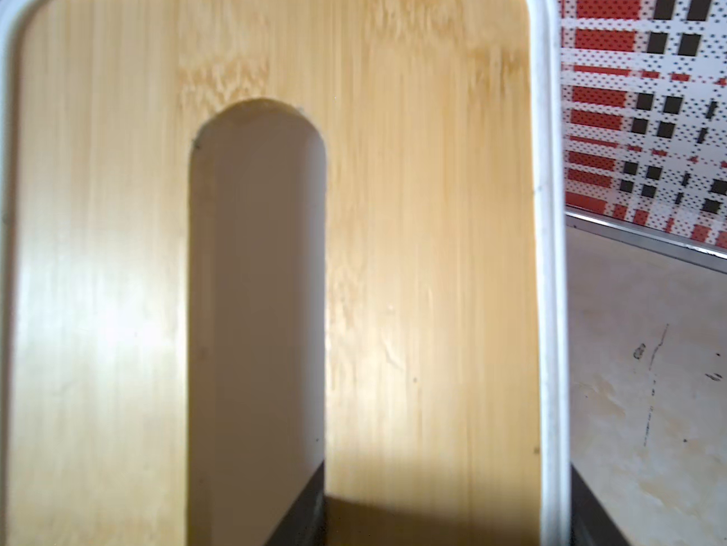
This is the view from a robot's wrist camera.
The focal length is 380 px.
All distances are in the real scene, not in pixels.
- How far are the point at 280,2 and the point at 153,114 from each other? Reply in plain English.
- The point at 280,2 and the point at 153,114 sit about 0.038 m from each other.
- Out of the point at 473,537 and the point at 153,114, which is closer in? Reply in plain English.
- Of the point at 473,537 and the point at 153,114, nearest the camera position is the point at 473,537.
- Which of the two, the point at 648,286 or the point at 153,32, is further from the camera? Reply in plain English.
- Between the point at 648,286 and the point at 153,32, the greater distance from the camera belongs to the point at 648,286.
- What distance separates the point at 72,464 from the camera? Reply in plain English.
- As far as I can tell, the point at 72,464 is 0.103 m from the camera.
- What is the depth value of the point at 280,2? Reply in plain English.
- The z-distance from the camera to the point at 280,2 is 0.091 m.
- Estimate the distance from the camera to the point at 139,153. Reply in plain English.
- The point at 139,153 appears at a camera distance of 0.100 m.
